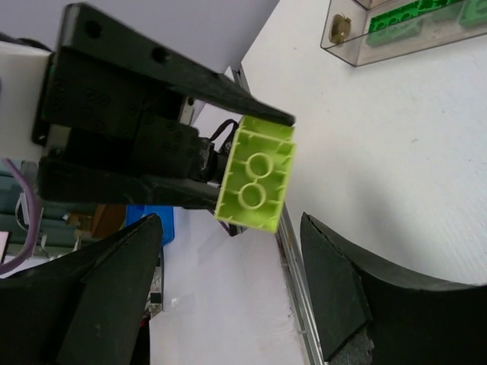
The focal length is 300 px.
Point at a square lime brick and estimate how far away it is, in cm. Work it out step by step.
Pixel: (256, 179)
Opposite edges: (226, 166), (288, 181)
Span in the image = sqrt((288 - 226)^2 + (181 - 166)^2) = 64 px
Actual span ≈ 3.2 cm
Distance from the camera = focal length * actual span / span in the image = 300 * 3.2 / 64 = 15.0 cm
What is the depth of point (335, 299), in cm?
9.4
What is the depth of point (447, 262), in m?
0.266
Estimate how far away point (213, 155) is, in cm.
51.9
